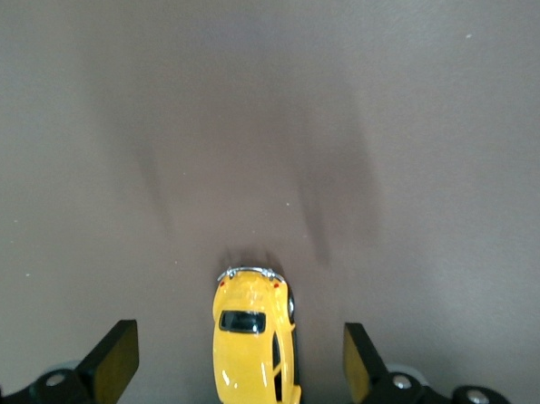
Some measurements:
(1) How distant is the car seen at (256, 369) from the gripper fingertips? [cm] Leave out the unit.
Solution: 4.0
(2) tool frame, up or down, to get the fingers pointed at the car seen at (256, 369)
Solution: down
